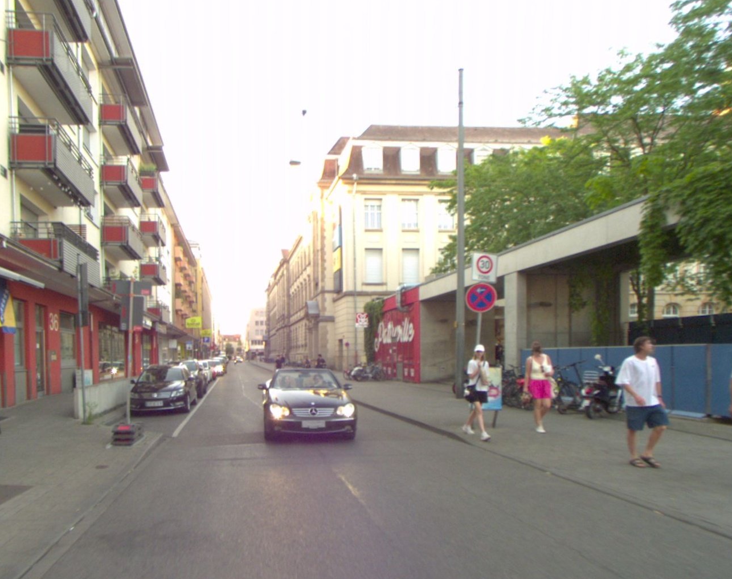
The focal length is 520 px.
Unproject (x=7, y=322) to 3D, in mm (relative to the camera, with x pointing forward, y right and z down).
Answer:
(11666, -8977, 744)

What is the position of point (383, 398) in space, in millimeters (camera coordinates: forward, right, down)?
(19509, 552, 4113)

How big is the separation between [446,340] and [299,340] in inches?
1916

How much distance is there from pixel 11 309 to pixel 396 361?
71.3 feet

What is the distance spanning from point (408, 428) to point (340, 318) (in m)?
38.0

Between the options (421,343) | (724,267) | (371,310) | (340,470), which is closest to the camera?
(340,470)

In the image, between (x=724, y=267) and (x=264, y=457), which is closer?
(x=264, y=457)

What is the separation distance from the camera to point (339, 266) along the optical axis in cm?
4999

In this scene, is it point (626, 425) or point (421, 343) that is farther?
point (421, 343)

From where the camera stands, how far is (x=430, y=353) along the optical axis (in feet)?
89.1

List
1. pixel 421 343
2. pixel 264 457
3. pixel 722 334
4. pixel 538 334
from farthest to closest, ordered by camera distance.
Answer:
pixel 421 343, pixel 538 334, pixel 722 334, pixel 264 457

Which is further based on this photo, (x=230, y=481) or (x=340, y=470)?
(x=340, y=470)

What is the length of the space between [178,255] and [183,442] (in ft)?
156

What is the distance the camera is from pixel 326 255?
175ft

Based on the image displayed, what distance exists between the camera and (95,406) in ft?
41.1

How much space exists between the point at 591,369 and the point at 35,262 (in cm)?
1459

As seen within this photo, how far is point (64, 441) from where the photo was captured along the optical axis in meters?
8.97

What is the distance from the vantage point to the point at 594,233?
594 inches

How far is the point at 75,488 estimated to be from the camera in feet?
19.9

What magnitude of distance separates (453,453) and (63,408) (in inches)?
419

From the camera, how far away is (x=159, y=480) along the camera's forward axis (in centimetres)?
665

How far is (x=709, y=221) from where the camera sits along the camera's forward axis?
1127cm

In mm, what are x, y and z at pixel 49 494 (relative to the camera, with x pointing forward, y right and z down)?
(5707, -4016, 2568)
